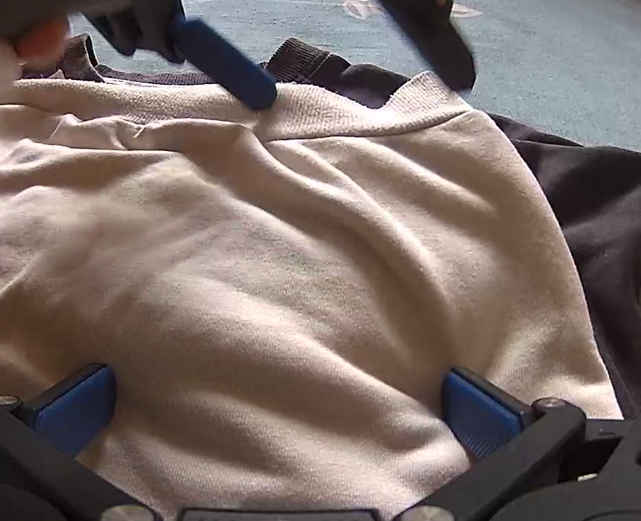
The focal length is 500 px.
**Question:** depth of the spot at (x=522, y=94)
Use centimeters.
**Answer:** 28.0 centimeters

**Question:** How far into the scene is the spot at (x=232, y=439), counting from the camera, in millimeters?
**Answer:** 129 millimeters

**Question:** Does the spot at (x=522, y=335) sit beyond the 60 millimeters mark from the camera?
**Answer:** Yes

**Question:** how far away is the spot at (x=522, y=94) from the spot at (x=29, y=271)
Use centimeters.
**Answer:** 27.6 centimeters

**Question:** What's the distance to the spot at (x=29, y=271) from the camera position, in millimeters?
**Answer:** 149 millimeters

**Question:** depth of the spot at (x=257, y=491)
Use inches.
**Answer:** 4.9 inches

